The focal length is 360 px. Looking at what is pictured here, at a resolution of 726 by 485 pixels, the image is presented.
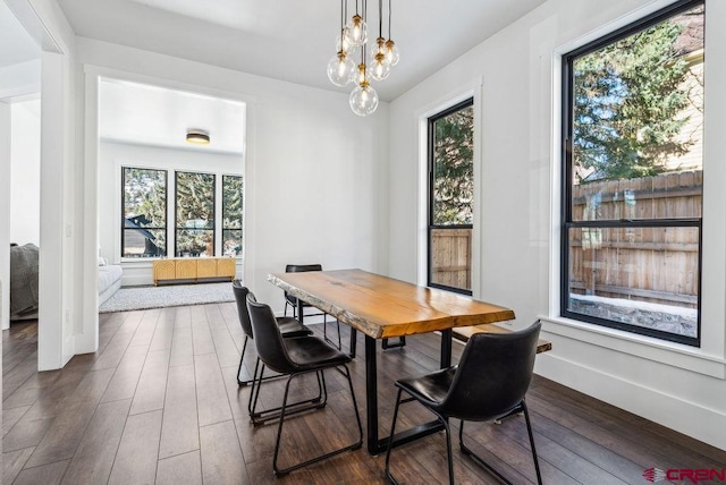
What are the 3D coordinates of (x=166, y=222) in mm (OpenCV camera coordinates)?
(-4195, -423, 7578)

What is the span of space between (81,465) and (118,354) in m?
1.71

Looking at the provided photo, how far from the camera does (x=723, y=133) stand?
6.27 feet

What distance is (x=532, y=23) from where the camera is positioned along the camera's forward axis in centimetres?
287

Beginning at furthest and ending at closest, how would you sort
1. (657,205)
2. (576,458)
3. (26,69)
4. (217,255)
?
(217,255), (26,69), (657,205), (576,458)

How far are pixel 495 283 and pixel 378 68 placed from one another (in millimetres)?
2116

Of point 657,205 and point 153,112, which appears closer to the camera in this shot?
point 657,205

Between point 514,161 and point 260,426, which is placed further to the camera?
point 514,161

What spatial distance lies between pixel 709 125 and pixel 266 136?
3.77m

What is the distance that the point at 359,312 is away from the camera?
173cm

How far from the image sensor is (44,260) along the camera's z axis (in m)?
2.84

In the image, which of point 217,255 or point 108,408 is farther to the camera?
point 217,255

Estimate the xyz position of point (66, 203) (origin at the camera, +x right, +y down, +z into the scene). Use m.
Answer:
(-2.53, -0.33, 3.03)

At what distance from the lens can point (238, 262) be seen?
7984 millimetres

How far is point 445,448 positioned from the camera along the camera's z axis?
6.31 ft

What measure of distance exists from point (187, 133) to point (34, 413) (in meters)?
5.25

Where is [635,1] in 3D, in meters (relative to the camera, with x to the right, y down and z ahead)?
(1.72, -1.52, 2.24)

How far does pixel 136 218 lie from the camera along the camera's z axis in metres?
7.39

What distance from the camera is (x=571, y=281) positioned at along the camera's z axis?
276cm

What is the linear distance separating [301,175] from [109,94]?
2826 millimetres

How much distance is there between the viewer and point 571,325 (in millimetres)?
2613

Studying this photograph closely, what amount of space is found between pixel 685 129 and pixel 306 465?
2878mm

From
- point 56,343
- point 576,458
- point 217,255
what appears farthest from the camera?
point 217,255
